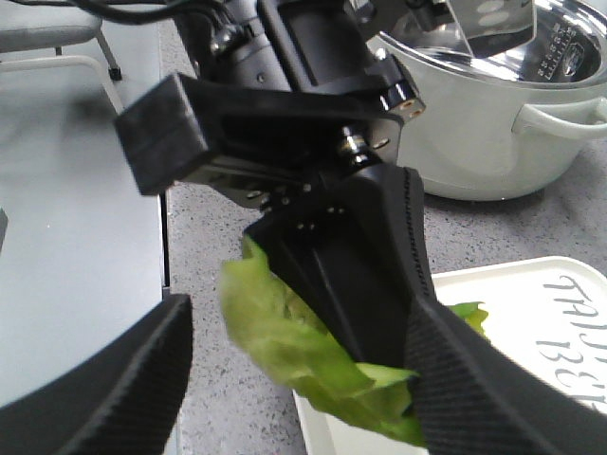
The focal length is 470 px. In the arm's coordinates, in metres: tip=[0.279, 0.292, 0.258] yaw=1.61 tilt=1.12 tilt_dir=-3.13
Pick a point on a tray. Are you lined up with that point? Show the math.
Tray: at (544, 303)
Spot straight below the gripper: (297, 367)
Offset right in the picture ≈ 0.210 m
Offset up in the picture ≈ 0.146 m
Picture right, in the arm's axes = (cos(yaw), sin(yaw)) = (cos(1.61), sin(1.61)) = (-0.039, 0.999)
Picture up, in the arm's axes = (-sin(yaw), cos(yaw)) = (-0.999, -0.039)
Move = offset right × picture right + offset up × picture up = 0.210 × (-0.039, 0.999) + 0.146 × (-0.999, -0.039) = (-0.154, 0.204) m
New position = tip + move = (0.279, 0.292) + (-0.154, 0.204) = (0.125, 0.496) m
Distance to move = √((-0.154)² + 0.204²) = 0.256 m
Lined up (within 0.02 m)? 0.256 ≥ 0.02, so no
